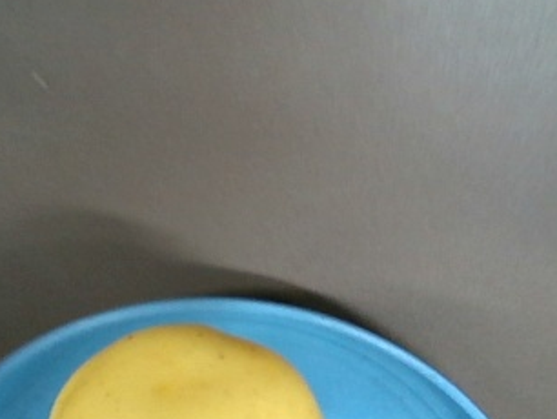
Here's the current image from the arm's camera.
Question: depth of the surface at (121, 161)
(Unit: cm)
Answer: 19.9 cm.

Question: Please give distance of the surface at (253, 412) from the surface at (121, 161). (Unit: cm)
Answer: 9.5 cm.

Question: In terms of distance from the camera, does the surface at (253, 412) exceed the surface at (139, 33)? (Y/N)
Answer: N.

